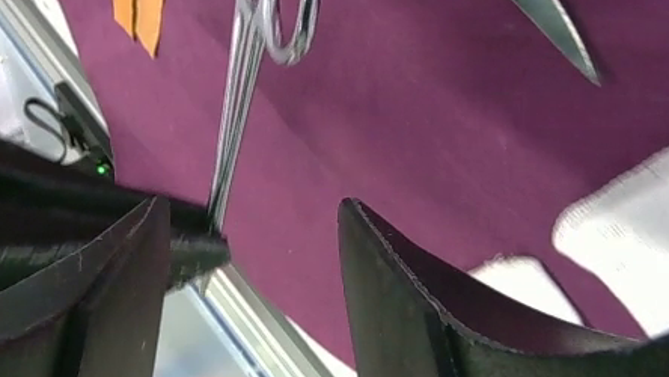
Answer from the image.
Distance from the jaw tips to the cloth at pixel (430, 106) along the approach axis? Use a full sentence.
The along-axis distance from the fingertips to the cloth at pixel (430, 106) works out to 38 mm.
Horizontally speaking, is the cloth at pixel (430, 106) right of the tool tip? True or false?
True
